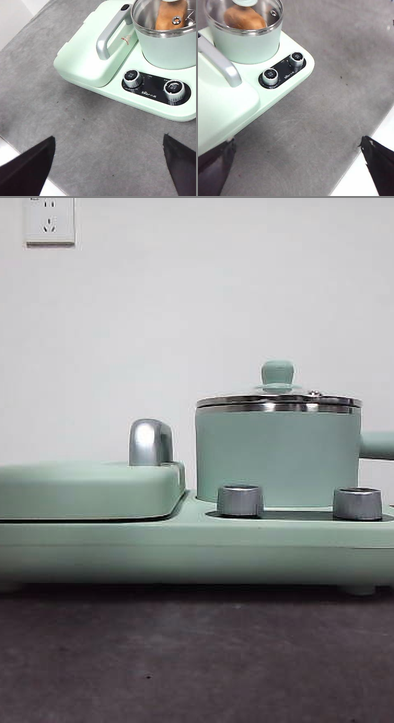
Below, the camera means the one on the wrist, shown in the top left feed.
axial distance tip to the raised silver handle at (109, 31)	29.5cm.
